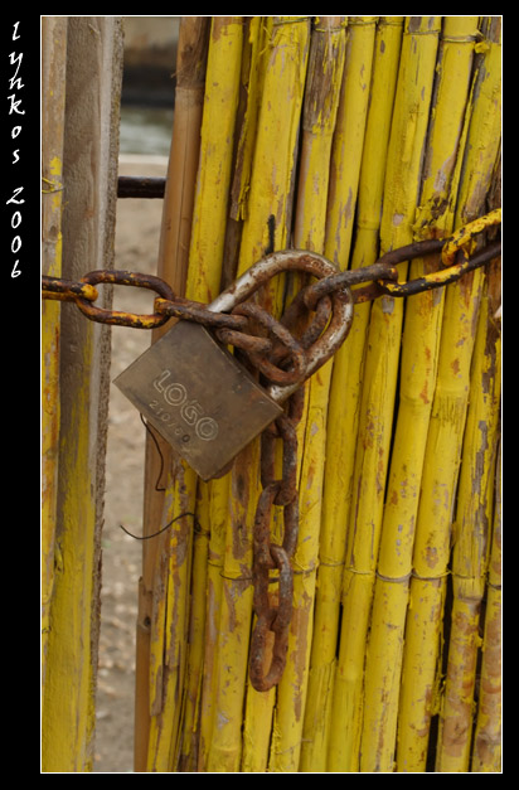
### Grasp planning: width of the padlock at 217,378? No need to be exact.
60 mm

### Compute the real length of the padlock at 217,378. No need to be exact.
107 mm

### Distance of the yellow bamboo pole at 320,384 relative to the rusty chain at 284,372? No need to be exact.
39 mm

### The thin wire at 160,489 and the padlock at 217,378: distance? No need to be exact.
95 mm

